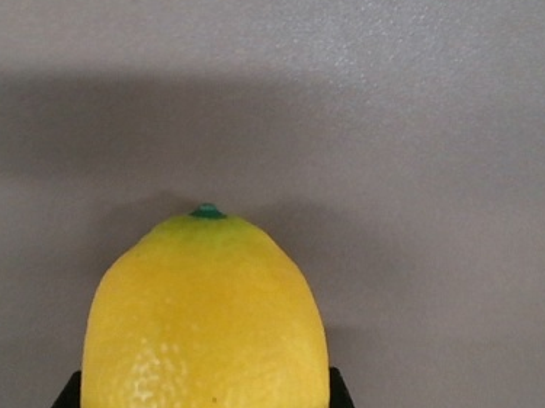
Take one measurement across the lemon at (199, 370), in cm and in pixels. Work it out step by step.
Physical size ~ 5.7 cm
Edge pixels: (83, 370), (327, 370)
Apparent size = 327 - 83 = 244 px
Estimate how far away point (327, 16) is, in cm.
14.7
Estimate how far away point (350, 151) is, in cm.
15.5
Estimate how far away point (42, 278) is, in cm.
15.9
